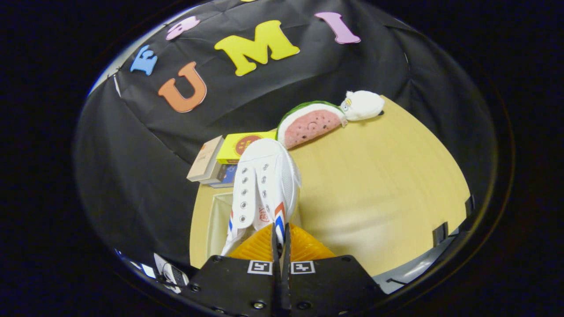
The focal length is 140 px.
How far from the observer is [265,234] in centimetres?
11.3

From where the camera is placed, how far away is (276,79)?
609 mm

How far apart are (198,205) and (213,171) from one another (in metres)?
0.27

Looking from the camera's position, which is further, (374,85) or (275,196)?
(374,85)

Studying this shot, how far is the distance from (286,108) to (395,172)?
2.123 ft

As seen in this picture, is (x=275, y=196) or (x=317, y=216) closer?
(x=275, y=196)

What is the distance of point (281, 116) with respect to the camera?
775mm

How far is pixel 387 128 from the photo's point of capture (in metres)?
0.44

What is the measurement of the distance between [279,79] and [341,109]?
1.203ft

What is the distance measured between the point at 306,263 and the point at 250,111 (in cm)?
80.8

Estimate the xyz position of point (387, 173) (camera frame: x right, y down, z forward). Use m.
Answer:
(0.301, 0.042, 0.344)

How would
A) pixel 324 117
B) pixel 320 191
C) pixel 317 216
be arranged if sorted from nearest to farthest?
1. pixel 317 216
2. pixel 320 191
3. pixel 324 117

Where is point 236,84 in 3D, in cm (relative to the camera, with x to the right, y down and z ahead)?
(-26.2, -46.6, 60.9)

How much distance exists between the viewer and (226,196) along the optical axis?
1.157 feet

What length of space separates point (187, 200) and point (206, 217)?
0.49 meters

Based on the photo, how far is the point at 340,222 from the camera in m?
0.32

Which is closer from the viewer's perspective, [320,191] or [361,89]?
[320,191]

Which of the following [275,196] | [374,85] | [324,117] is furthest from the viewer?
[374,85]

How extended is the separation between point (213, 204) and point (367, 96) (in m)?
0.69

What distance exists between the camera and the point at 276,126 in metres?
0.82

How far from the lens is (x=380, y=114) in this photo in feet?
1.63

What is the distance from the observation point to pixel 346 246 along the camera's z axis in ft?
0.88

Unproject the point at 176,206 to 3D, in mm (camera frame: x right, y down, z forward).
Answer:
(-784, 370, 738)
